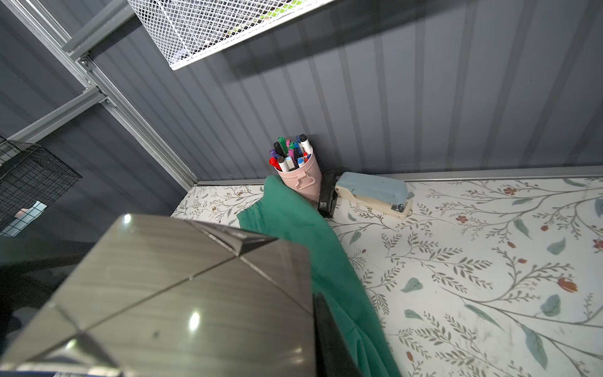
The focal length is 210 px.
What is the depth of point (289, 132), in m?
0.519
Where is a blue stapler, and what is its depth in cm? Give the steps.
Location: (380, 193)
Endpoints: (339, 179), (411, 203)
Size in the image = sqrt((411 - 339)**2 + (203 - 179)**2) = 76 px
Real size ~ 14.7 cm
Depth = focal length * real size / size in the image = 210 * 14.7 / 76 = 40.6 cm
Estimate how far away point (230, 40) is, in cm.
27.5
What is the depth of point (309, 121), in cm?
47.7
